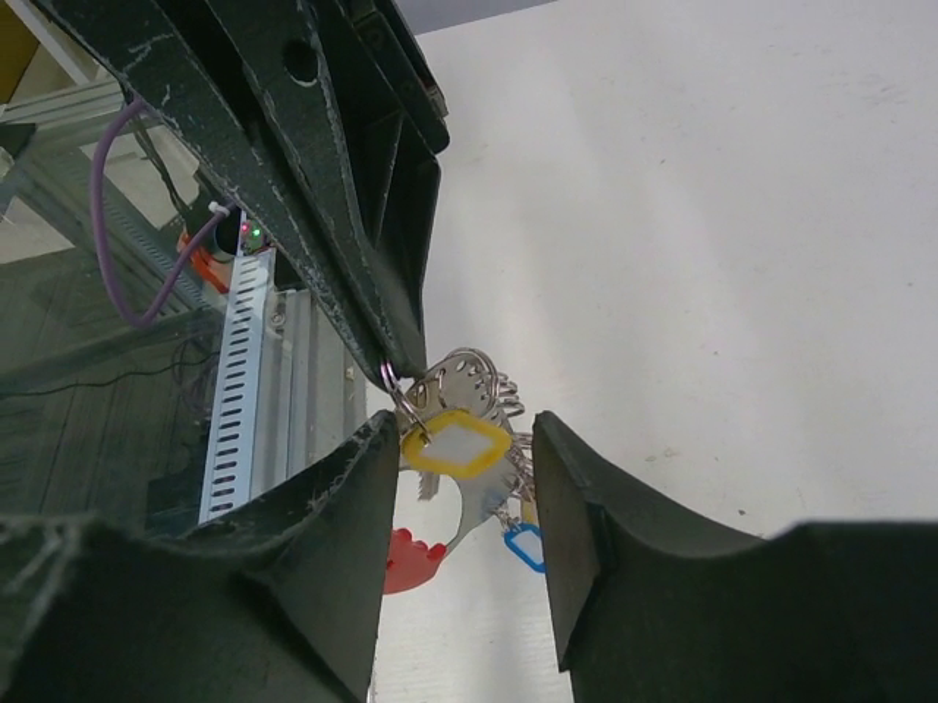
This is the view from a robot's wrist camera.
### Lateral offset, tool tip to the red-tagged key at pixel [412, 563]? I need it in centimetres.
left 2.0cm

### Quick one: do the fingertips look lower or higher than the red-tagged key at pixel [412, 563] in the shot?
higher

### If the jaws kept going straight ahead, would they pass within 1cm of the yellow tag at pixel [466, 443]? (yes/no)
no

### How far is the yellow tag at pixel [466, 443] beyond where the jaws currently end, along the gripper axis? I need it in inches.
~0.3in

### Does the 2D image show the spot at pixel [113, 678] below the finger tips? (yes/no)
yes

